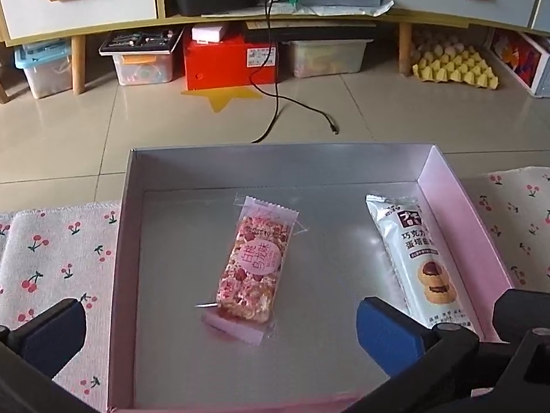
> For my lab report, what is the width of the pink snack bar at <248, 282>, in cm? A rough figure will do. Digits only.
3
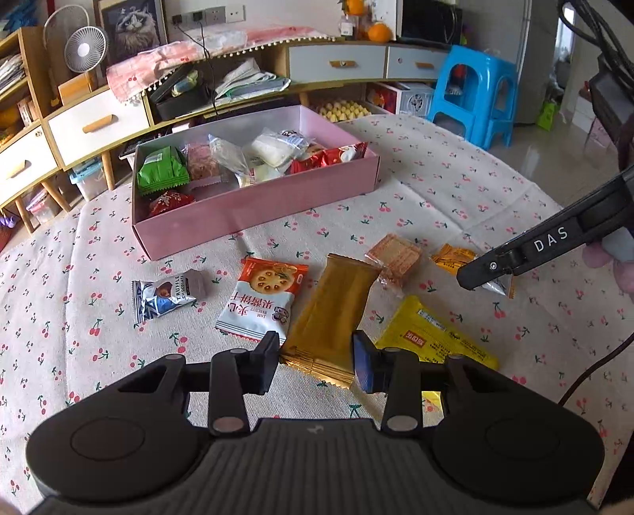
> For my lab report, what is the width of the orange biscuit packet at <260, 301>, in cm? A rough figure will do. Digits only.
4
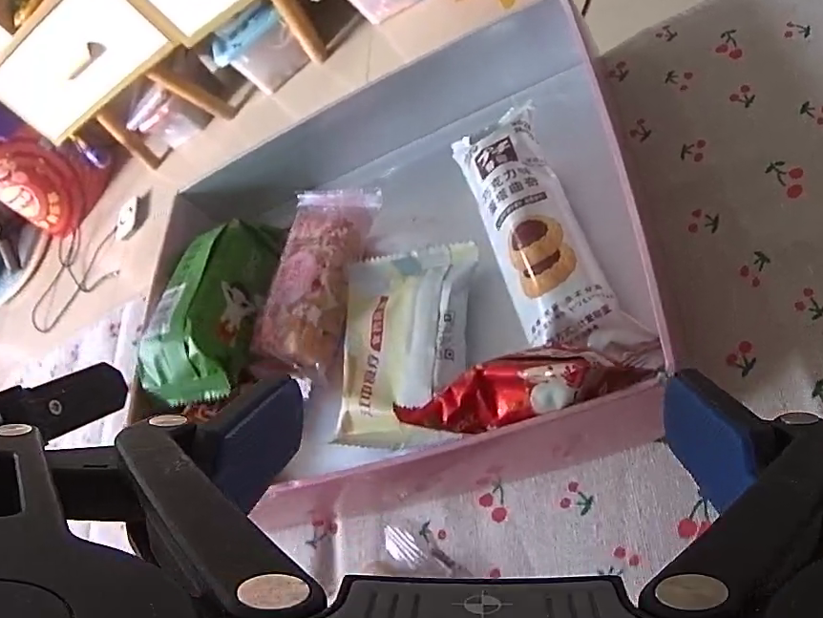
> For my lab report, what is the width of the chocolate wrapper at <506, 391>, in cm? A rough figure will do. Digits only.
2
